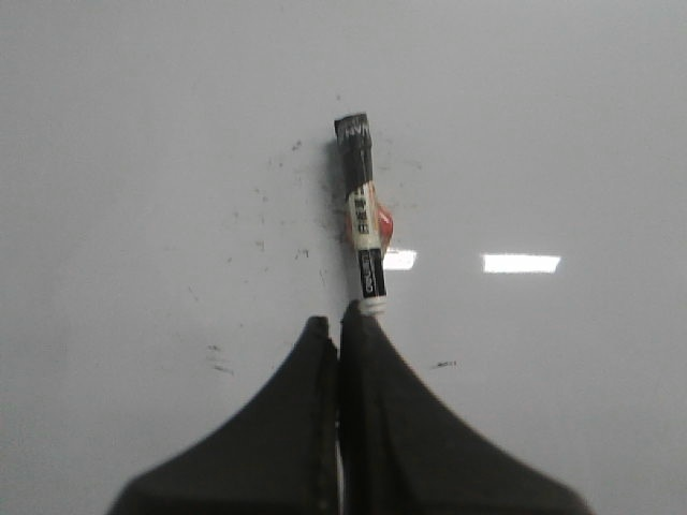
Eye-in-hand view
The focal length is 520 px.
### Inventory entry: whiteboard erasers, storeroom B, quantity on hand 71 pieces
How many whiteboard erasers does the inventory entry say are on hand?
71 pieces

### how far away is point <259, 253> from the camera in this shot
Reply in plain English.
The distance from the camera to point <259, 253> comes out to 12.9 inches.

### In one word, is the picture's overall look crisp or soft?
Soft

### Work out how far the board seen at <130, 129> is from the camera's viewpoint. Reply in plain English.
In camera coordinates, the board seen at <130, 129> has a depth of 12.8 inches.

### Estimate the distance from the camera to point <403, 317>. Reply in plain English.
The distance between the lens and point <403, 317> is 12.9 inches.

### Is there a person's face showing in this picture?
No, there isn't.

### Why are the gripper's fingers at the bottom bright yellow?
The gripper's fingers are actually dark, close to black, not bright yellow.

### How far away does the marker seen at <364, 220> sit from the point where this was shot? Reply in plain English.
The z-distance from the camera to the marker seen at <364, 220> is 12.0 inches.

